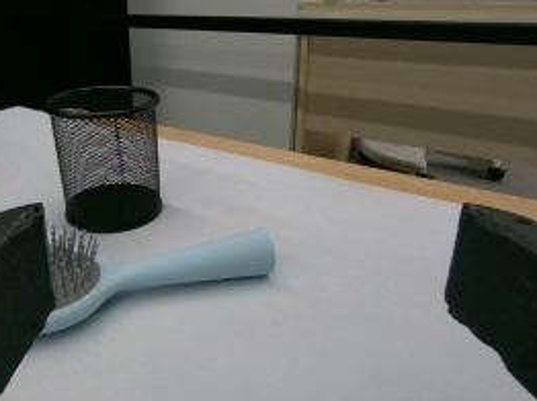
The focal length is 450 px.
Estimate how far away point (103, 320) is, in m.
0.259
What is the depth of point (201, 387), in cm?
21.4
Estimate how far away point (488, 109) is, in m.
1.248
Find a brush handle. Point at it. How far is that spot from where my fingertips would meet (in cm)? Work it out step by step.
Where the fingertips would meet: at (243, 219), depth ~ 11.2 cm
Brush handle: at (236, 256), depth ~ 28.3 cm
Forward = object depth - fingertip depth = 28.3 - 11.2 = 17.1 cm
Right of the fingertips ~ 0.9 cm
Down from the fingertips ~ 3.4 cm
Total distance = sqrt(forward**2 + right**2 + down**2) = sqrt(17.1**2 + 0.9**2 + 3.4**2) = 17.5 cm
